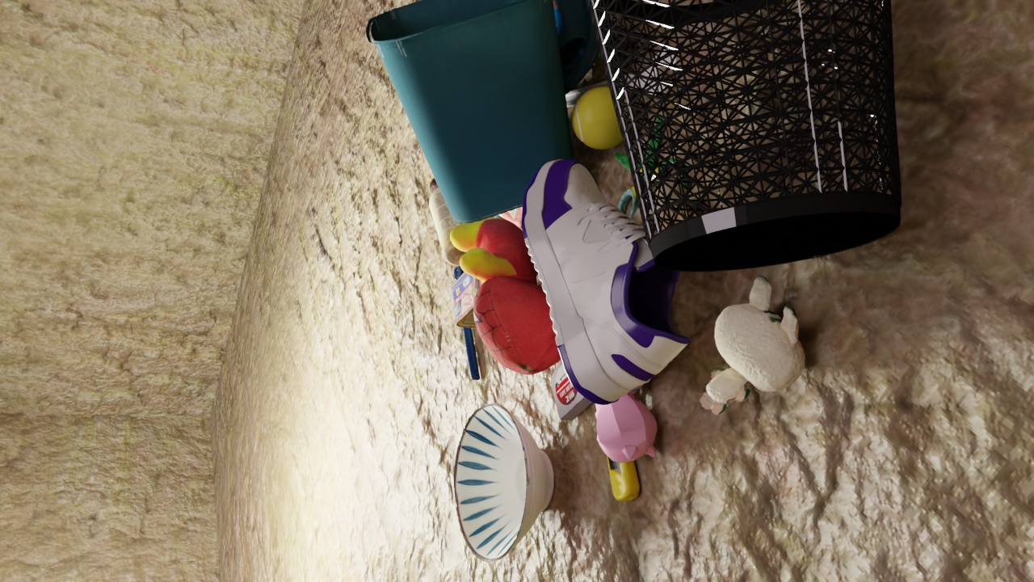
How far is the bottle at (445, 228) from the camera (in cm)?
113.0
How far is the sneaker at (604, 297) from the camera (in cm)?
64.7
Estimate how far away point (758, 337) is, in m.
0.561
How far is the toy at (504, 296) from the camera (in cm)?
87.0
